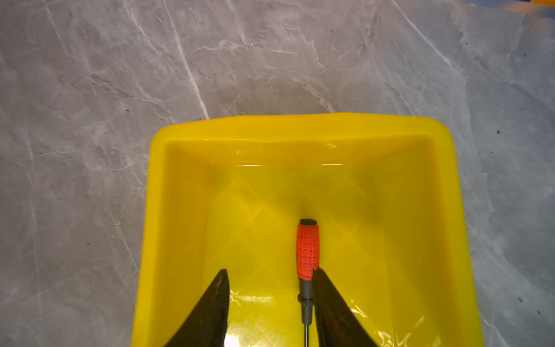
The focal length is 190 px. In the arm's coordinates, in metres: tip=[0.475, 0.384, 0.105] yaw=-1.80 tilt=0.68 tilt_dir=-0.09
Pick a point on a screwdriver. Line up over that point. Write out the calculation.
Screwdriver: at (307, 252)
Where the gripper would land: (280, 248)
Error right in the image: about 0.023 m
Error up in the image: about 0.000 m
Image right, in the arm's axes = (cos(yaw), sin(yaw)) = (cos(-1.80), sin(-1.80)) = (-0.227, -0.974)
Image up, in the arm's axes = (-sin(yaw), cos(yaw)) = (0.974, -0.227)
Move = error right * image right + error up * image up = 0.023 * (-0.227, -0.974) + 0.000 * (0.974, -0.227) = (-0.005, -0.022) m
New position = tip + move = (0.475, 0.384) + (-0.005, -0.022) = (0.470, 0.362) m
Length of the move = sqrt((-0.005)^2 + (-0.022)^2) = 0.023 m
Lined up already (within 0.02 m)? 0.023 >= 0.02, so no
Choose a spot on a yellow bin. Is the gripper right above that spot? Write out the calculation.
Yellow bin: at (300, 127)
Where the gripper would land: (280, 248)
Error right in the image: about 0.017 m
Error up in the image: about 0.077 m
Image right, in the arm's axes = (cos(yaw), sin(yaw)) = (cos(-1.80), sin(-1.80)) = (-0.227, -0.974)
Image up, in the arm's axes = (-sin(yaw), cos(yaw)) = (0.974, -0.227)
Move = error right * image right + error up * image up = 0.017 * (-0.227, -0.974) + 0.077 * (0.974, -0.227) = (0.071, -0.034) m
New position = tip + move = (0.475, 0.384) + (0.071, -0.034) = (0.546, 0.350) m
Length of the move = sqrt(0.071^2 + (-0.034)^2) = 0.079 m
Lined up (within 0.02 m)? 0.079 >= 0.02, so no
